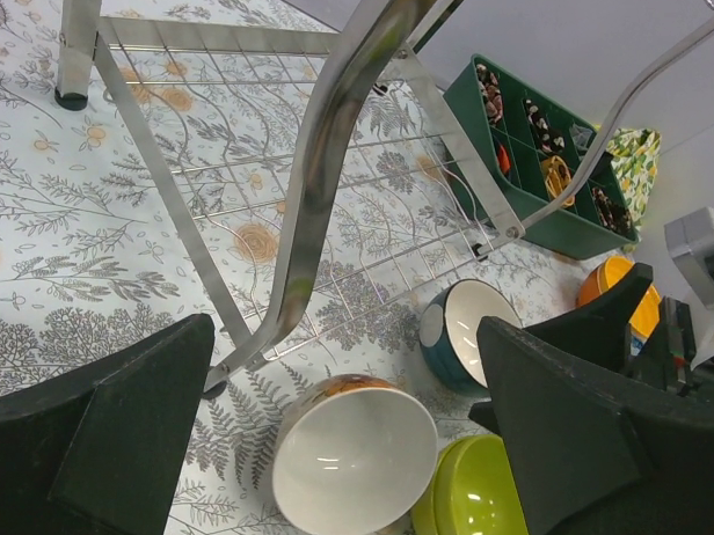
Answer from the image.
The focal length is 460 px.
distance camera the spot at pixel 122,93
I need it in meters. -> 0.320m
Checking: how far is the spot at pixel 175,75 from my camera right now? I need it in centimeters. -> 43.8cm
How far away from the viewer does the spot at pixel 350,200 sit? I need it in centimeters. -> 49.8cm
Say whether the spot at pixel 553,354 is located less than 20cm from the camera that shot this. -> Yes
